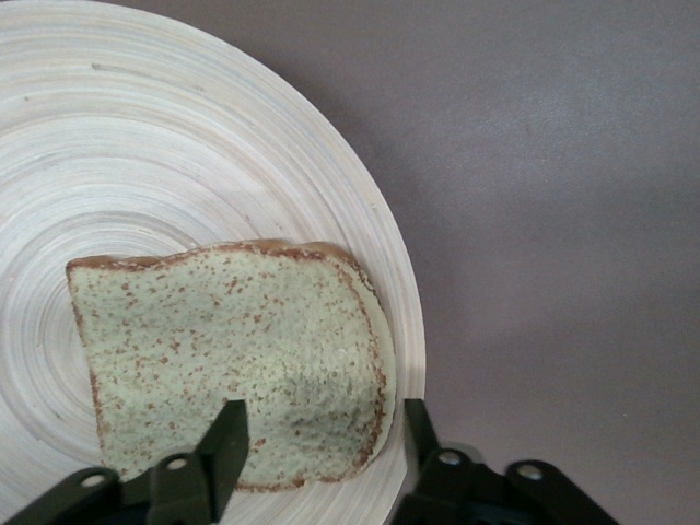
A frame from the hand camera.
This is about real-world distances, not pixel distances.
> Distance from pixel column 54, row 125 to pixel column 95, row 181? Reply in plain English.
That's roughly 0.027 metres.
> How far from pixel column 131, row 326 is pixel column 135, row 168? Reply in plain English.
Roughly 0.072 metres.
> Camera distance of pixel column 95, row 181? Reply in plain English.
About 0.191 metres from the camera.
